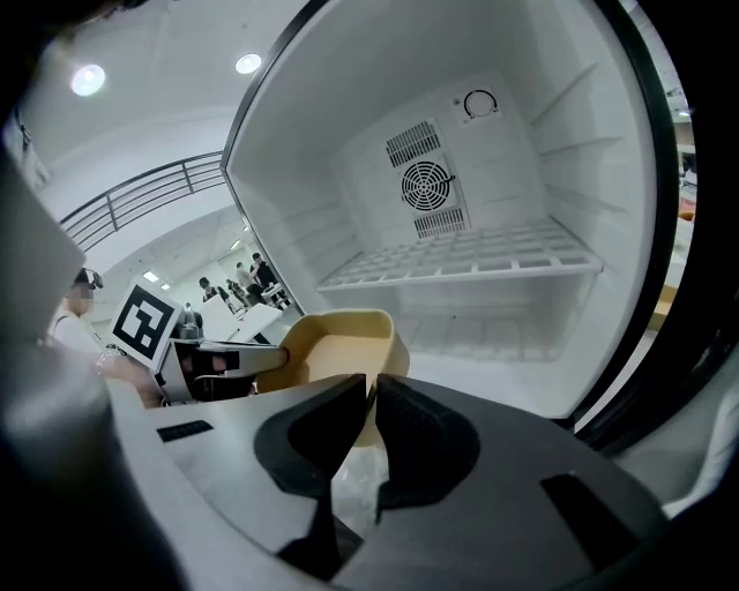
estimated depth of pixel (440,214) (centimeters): 27.3
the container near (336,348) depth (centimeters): 19.4
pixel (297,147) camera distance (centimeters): 22.5
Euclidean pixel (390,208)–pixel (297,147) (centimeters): 19.8
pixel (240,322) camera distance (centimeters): 112.6
